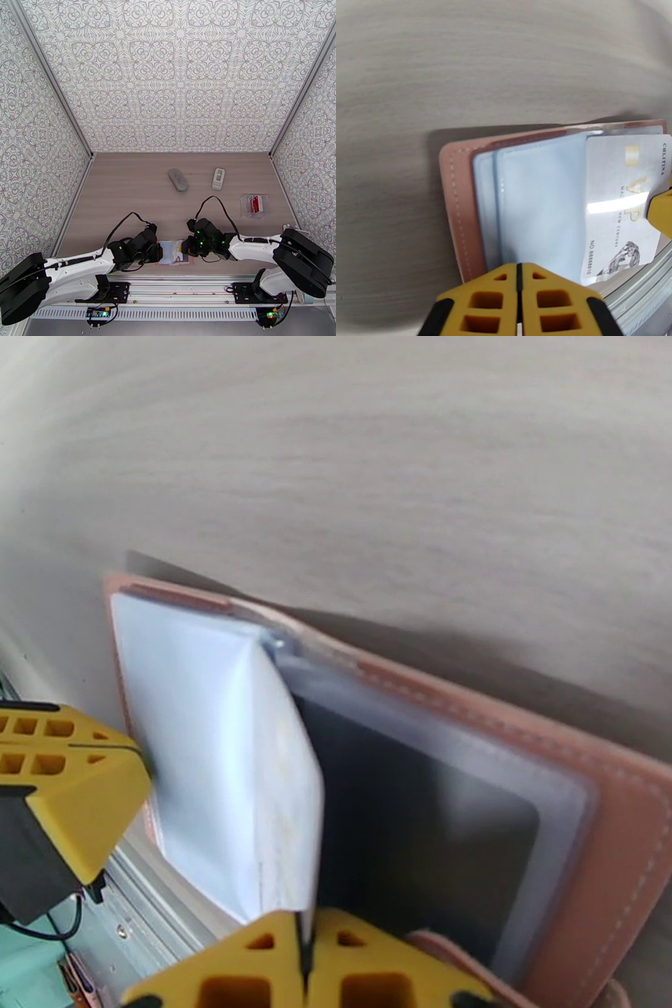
From the hand camera's perspective, the dark card at 417,825 is offset from the gripper centerline by 1.0 in up.
Relative to my fingers, the dark card at 417,825 is on my right.
The camera is separated from the dark card at 417,825 by 3.3 in.
